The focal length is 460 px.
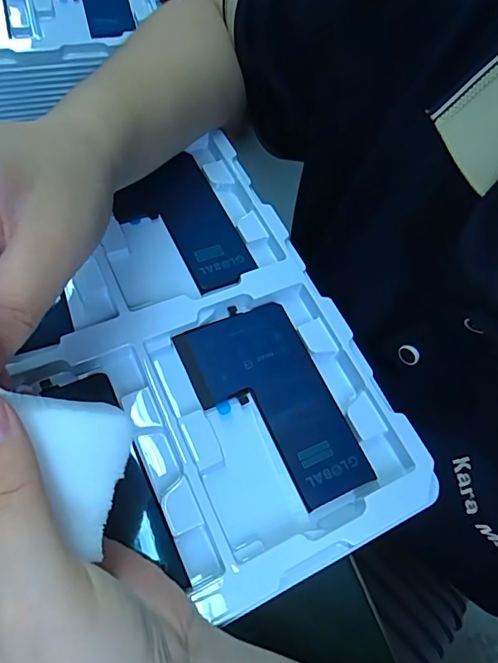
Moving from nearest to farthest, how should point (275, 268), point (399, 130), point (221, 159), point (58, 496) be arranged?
point (58, 496) → point (399, 130) → point (275, 268) → point (221, 159)

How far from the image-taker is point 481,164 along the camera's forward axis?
17.4 cm

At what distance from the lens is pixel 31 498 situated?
126mm

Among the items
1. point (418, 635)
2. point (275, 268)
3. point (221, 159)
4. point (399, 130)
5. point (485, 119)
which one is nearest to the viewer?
point (485, 119)

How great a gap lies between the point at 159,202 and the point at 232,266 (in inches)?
2.70

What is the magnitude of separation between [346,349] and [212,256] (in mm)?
96

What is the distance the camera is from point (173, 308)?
0.253 meters

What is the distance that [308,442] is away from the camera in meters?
0.234

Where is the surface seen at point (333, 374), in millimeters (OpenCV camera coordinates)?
(48, 25, 263)

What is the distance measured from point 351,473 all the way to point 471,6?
21.2cm

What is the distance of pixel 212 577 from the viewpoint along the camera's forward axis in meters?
0.198

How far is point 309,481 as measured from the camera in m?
0.225

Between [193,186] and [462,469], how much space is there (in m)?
0.233

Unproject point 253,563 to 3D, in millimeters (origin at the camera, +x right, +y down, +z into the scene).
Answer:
(2, 101, 201)

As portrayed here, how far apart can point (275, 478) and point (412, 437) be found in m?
0.072

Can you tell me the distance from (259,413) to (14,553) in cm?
14.0

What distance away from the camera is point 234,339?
254 millimetres

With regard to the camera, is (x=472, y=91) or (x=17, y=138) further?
(x=472, y=91)

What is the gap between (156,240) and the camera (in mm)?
283

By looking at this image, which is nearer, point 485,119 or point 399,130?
point 485,119

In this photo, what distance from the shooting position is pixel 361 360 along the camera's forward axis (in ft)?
0.832

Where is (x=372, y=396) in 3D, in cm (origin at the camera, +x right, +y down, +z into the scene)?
(6.5, 3.4, 24.4)

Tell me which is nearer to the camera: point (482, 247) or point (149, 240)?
point (482, 247)
